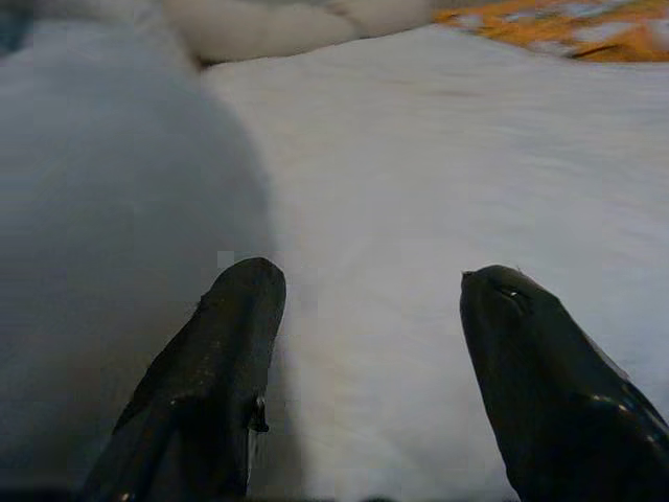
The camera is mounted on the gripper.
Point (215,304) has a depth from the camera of 8 centimeters.
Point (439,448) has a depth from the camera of 29 centimeters.
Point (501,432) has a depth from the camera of 8 centimeters.
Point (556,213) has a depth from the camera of 44 centimeters.
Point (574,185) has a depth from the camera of 48 centimeters.
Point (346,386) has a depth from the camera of 31 centimeters.
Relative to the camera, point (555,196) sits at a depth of 46 centimeters.
